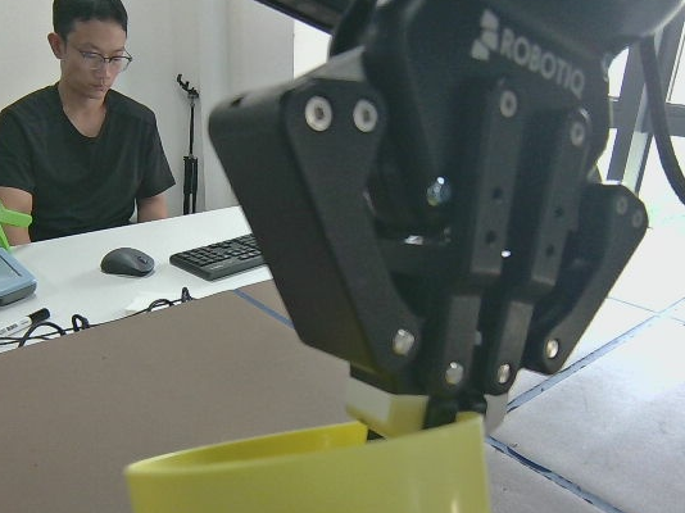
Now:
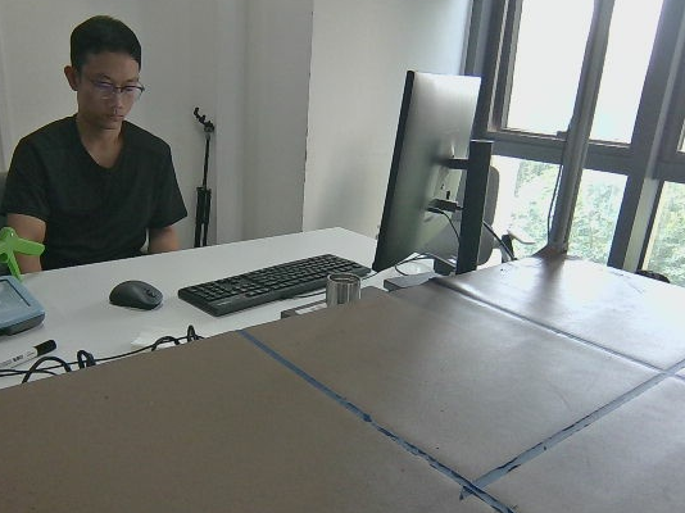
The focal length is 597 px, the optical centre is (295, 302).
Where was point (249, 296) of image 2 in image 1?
[242, 260]
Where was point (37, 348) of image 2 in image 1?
[31, 316]
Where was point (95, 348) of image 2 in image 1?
[89, 313]
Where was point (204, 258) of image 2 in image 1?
[194, 224]
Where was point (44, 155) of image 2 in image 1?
[27, 127]
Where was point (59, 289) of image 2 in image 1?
[49, 259]
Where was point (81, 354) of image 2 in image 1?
[76, 319]
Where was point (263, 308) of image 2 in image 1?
[257, 270]
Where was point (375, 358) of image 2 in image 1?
hidden
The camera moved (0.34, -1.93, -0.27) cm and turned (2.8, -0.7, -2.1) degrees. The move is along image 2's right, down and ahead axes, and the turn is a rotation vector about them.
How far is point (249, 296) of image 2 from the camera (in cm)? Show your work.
Match in image 1: (242, 260)
Lens distortion: small
Without the rotation = (242, 260) rotated by (-2.8, 0.7, 2.1) degrees = (250, 287)
Parallax in y = 287 - 296 = -9 px, too small to triangulate
Depth by eye ≈ 117.3 cm
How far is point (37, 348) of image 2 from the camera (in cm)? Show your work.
Match in image 1: (31, 316)
Lens distortion: small
Without the rotation = (31, 316) rotated by (-2.8, 0.7, 2.1) degrees = (38, 336)
Parallax in y = 336 - 348 = -12 px
Pixels from centre = 336 - 302 = 34 px
Depth = (focal length × move down - pixels from centre × move ahead) / parallax = (597 × (-1.93) - 34 × (-0.27)) / (-12) = (-1152.21 - (-9.18)) / (-12) = -1143.03 / (-12) = 95.3 cm
